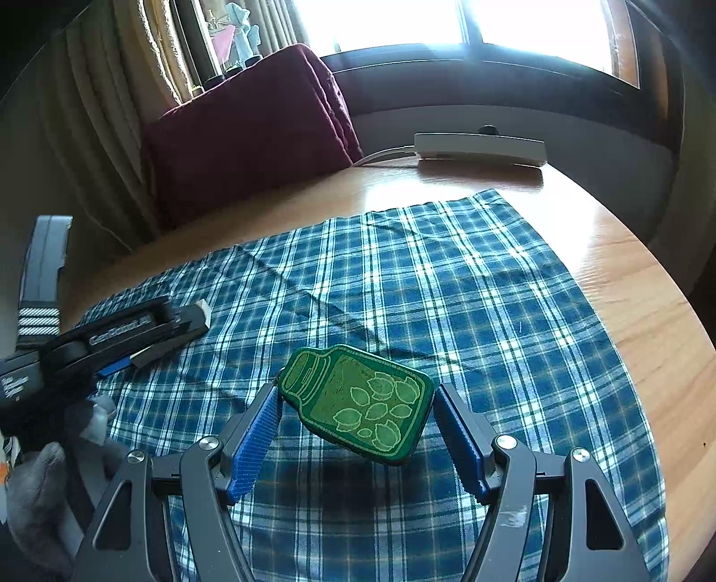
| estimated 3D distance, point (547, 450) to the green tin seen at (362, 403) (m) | 0.096 |
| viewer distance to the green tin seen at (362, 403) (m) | 0.104 |
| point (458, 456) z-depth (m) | 0.080 |
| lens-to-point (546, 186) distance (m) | 0.253 |
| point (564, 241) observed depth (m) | 0.184 |
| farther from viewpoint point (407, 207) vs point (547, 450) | point (407, 207) |
